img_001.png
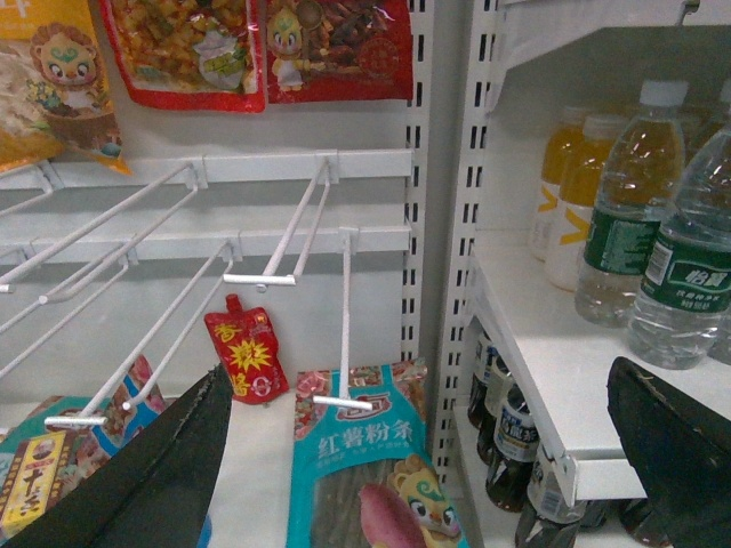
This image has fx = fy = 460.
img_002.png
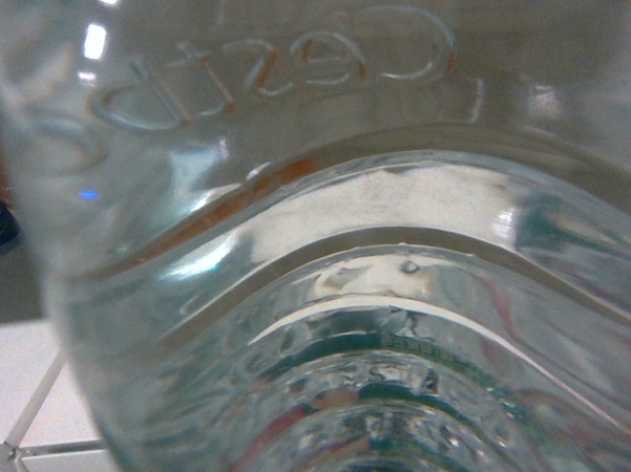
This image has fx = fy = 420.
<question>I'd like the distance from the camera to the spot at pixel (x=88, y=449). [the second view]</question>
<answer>0.321 m</answer>
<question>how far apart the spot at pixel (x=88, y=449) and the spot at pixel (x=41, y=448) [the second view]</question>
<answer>0.038 m</answer>
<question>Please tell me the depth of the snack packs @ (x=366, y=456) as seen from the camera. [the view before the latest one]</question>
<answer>0.563 m</answer>
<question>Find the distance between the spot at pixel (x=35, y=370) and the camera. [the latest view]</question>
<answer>0.383 m</answer>
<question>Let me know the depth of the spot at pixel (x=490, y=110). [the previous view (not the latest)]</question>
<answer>0.527 m</answer>
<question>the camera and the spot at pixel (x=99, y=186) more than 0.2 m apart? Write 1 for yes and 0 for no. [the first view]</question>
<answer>1</answer>
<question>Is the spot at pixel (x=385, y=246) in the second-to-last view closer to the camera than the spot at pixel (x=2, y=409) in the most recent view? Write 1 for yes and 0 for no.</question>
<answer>0</answer>
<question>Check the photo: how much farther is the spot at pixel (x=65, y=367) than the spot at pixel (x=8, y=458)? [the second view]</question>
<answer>0.065 m</answer>
